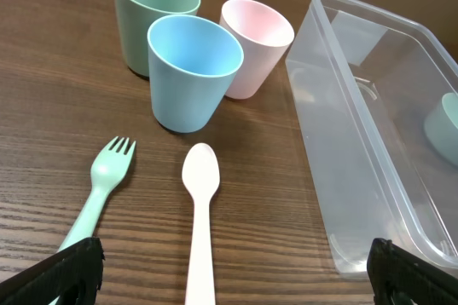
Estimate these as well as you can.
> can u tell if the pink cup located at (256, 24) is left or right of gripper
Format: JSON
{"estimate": "right"}
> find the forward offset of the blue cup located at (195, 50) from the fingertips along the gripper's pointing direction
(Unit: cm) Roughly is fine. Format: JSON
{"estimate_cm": 20}
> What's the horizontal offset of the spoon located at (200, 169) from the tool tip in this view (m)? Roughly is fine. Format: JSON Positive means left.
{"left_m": 0.03}
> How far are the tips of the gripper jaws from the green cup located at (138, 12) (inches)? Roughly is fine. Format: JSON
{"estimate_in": 8}
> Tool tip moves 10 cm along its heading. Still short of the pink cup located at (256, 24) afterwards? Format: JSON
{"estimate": true}
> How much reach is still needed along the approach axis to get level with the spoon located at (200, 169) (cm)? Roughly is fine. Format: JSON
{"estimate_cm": 14}
